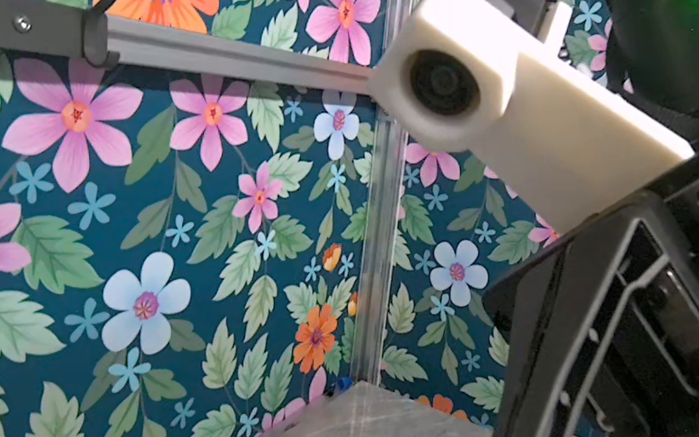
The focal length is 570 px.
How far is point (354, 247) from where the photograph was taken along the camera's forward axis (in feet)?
2.70

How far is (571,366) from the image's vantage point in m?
0.12

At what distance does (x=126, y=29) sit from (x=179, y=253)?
0.659 feet

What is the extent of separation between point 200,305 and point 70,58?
24.2 cm

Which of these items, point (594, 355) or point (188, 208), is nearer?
point (594, 355)

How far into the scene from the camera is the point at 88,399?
54.4 cm

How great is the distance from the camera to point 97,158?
0.52 m

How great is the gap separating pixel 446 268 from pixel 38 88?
0.51 meters

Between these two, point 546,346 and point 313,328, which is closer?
point 546,346

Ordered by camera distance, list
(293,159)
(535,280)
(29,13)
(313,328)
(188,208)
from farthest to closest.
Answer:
(313,328), (293,159), (188,208), (29,13), (535,280)

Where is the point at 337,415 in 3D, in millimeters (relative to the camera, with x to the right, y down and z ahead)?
(-11, 235, 744)

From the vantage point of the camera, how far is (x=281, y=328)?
732mm

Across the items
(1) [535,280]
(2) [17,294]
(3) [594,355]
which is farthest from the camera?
(2) [17,294]

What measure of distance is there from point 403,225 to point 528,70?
2.291 ft

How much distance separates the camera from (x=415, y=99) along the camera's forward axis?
0.517 ft

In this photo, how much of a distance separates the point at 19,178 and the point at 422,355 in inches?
21.38

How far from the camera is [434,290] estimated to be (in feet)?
2.70

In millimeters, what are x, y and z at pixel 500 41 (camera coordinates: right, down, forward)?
(38, -42, 141)

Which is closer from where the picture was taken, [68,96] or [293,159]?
[68,96]

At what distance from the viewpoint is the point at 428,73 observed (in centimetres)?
15.2

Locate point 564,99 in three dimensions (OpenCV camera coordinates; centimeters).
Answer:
(5.8, -3.0, 14.7)

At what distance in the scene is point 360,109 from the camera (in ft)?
2.54
